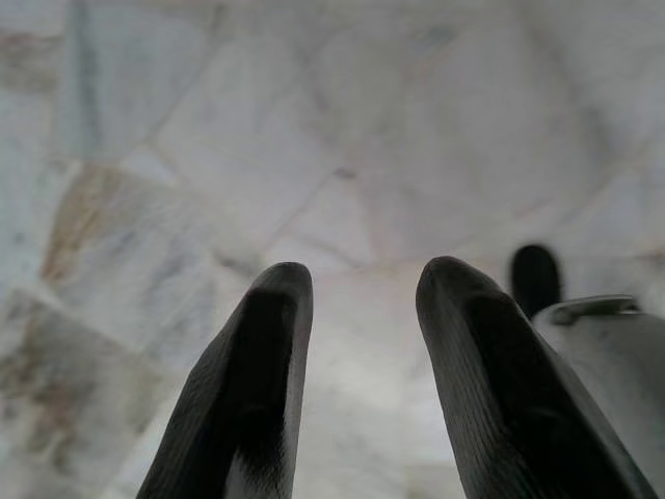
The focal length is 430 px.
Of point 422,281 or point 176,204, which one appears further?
point 176,204

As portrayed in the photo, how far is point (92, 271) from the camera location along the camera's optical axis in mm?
848

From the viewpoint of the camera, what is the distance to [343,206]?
2.263ft

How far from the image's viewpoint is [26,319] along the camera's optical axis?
89.8 cm

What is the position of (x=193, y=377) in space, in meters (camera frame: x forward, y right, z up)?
(0.085, -0.029, -0.026)

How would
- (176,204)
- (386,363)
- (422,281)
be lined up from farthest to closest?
1. (176,204)
2. (386,363)
3. (422,281)

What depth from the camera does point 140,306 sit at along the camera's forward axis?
0.818 metres

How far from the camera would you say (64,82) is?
0.872 metres

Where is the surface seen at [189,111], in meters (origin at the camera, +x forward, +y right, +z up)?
(0.803, -0.277, 0.257)

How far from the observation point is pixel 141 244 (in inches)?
32.12

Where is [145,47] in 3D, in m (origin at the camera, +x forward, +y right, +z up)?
(0.828, -0.373, 0.392)

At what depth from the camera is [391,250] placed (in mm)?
668

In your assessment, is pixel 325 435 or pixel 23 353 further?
pixel 23 353

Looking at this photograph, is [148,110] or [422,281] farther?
[148,110]

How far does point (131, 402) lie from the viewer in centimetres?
83.2

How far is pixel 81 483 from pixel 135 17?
3.124 ft

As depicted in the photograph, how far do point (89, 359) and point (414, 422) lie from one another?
2.148ft

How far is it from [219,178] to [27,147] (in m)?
0.468

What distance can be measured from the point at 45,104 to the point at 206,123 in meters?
0.385

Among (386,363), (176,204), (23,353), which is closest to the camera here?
(386,363)

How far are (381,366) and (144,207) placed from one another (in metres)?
0.535

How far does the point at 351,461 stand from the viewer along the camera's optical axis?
69.7cm

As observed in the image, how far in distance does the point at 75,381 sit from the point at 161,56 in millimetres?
679
